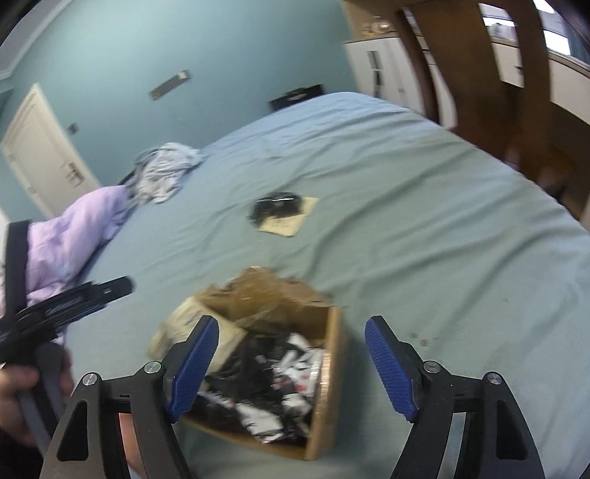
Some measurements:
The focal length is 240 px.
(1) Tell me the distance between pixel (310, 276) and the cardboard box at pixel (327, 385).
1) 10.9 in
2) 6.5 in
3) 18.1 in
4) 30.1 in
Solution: 2
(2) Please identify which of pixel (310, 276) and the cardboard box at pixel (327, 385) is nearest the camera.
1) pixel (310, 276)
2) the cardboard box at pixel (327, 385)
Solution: 2
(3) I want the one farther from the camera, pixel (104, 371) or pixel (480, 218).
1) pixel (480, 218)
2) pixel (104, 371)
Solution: 2
